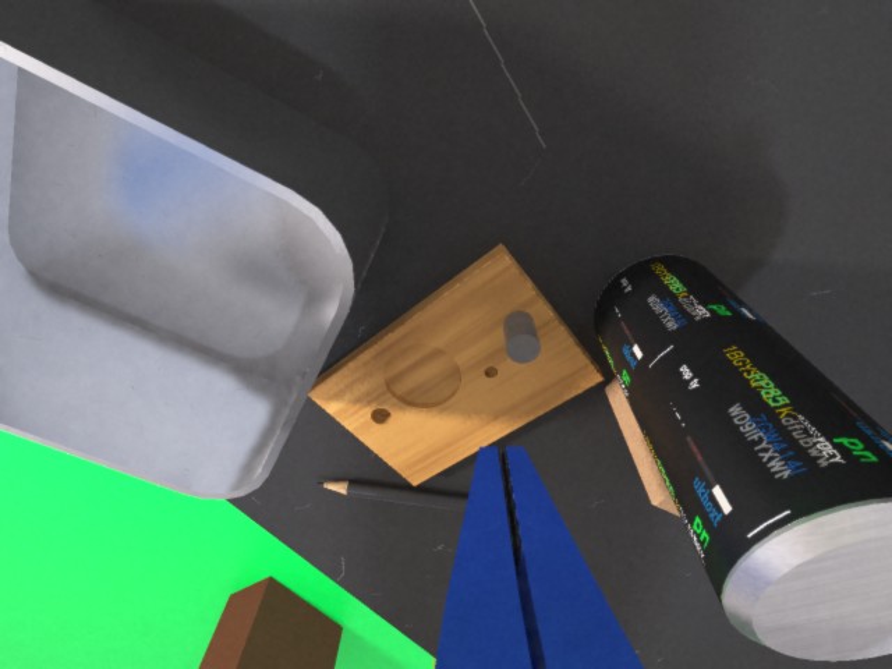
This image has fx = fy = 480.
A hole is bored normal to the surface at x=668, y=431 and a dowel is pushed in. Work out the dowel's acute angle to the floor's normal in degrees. 90
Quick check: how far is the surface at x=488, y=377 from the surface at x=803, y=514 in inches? 5.6
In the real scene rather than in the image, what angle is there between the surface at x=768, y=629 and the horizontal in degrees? 0
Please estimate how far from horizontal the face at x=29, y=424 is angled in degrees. 89
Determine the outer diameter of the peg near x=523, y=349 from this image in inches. 0.5
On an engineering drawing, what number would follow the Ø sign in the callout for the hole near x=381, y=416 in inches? 0.4
